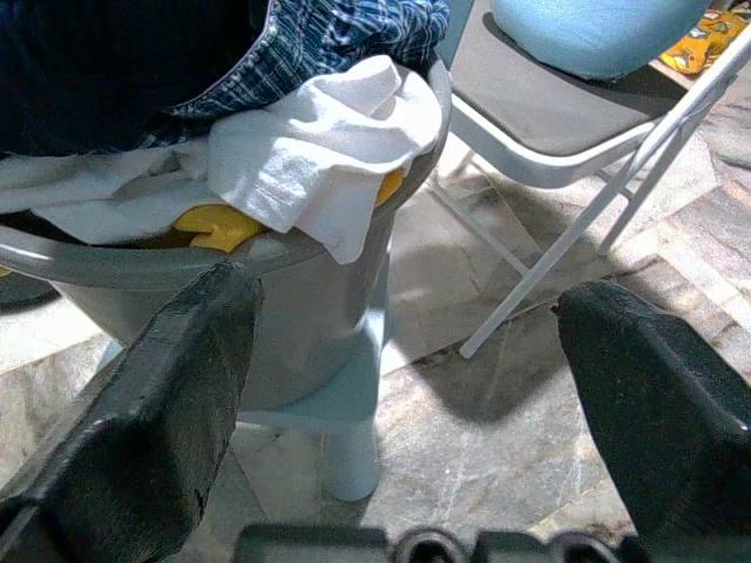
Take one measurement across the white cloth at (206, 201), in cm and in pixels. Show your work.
Actual span ≈ 17.6 cm
Edge pixels: (77, 237), (435, 139)
Span in the image = sqrt((435 - 77)^2 + (237 - 139)^2) = 371 px
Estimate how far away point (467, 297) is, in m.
0.930
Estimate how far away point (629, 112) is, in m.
0.624
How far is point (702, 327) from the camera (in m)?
0.929
